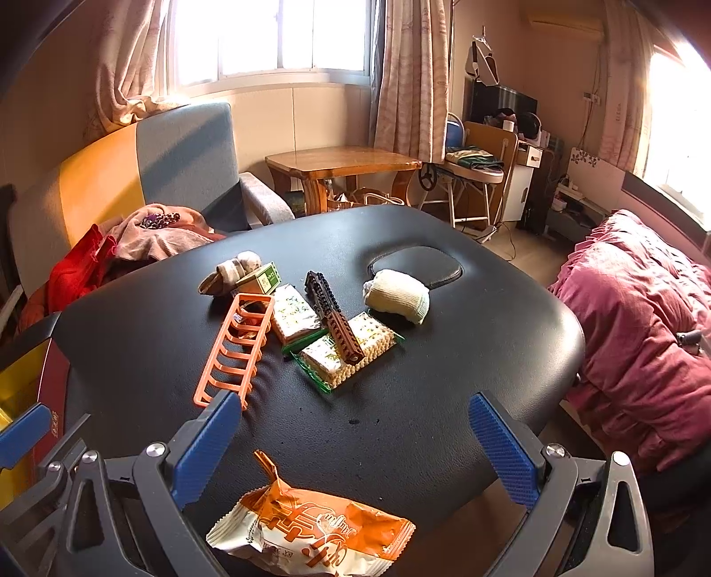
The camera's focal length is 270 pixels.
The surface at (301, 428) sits 22.1 cm from the camera.
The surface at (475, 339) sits 30.4 cm from the camera.
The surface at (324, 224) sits 53.6 cm from the camera.
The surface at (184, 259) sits 44.0 cm from the camera.
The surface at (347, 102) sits 116.7 cm from the camera.
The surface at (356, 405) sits 24.1 cm from the camera.
